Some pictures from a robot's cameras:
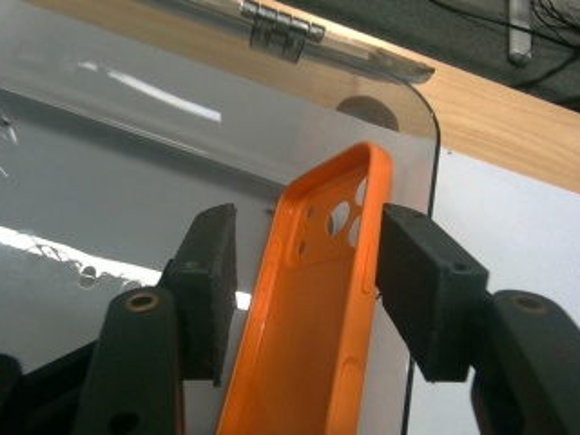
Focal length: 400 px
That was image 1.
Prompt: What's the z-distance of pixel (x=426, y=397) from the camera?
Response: about 20.3 centimetres

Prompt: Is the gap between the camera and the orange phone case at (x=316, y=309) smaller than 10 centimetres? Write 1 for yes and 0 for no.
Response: 0

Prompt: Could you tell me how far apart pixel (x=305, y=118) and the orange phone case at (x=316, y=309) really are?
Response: about 13.4 centimetres

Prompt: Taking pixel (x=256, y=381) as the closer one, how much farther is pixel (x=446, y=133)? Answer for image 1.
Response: about 12.7 centimetres

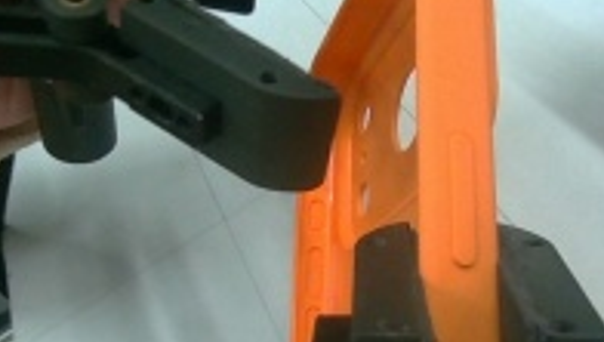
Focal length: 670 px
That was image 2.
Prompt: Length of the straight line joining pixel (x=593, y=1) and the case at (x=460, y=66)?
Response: about 22.6 centimetres

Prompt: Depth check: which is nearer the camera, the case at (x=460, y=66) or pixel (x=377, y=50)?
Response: the case at (x=460, y=66)

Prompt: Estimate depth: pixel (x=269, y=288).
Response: about 26.1 centimetres

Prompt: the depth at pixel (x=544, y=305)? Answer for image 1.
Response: about 6.9 centimetres

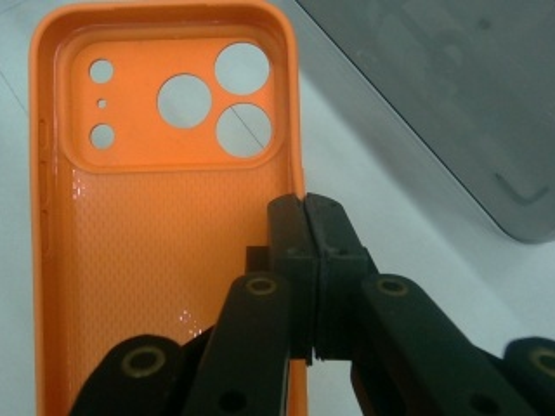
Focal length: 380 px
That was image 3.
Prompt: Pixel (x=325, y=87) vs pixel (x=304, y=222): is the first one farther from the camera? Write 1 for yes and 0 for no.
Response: 1

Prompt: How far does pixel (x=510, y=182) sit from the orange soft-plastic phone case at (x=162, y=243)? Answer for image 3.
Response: about 18.5 centimetres

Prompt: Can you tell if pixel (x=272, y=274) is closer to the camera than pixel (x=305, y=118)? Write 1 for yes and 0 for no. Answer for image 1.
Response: 1

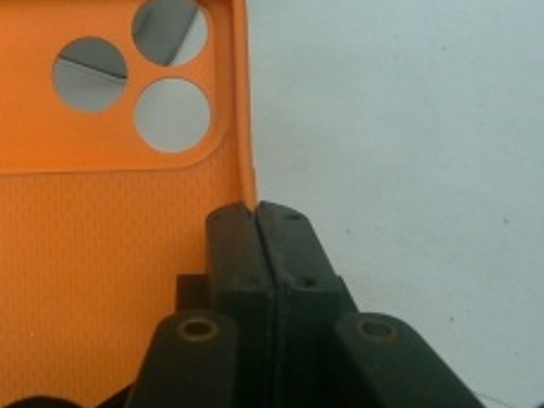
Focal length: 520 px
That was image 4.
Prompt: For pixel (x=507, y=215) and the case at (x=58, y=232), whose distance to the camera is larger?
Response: pixel (x=507, y=215)

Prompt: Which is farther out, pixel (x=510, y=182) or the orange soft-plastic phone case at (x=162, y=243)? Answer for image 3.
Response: pixel (x=510, y=182)

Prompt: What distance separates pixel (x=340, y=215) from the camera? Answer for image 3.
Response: about 8.7 centimetres

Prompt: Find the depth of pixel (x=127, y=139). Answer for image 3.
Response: about 9.6 centimetres

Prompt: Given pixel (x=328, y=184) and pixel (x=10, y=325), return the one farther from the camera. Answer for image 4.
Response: pixel (x=328, y=184)

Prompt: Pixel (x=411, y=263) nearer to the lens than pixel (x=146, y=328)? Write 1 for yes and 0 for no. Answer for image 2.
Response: 1

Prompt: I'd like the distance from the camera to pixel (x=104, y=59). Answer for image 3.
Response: about 9.5 centimetres

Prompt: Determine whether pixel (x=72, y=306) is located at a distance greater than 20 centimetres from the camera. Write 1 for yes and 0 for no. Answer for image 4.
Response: 0

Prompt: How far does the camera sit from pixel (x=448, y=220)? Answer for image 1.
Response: about 24.6 centimetres

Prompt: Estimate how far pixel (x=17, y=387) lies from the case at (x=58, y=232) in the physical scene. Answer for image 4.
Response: about 3.0 centimetres

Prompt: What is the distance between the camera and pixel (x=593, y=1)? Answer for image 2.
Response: about 29.3 centimetres

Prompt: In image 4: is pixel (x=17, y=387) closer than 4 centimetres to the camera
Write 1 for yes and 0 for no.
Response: 0

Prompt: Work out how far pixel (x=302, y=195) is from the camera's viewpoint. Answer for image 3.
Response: about 9.4 centimetres

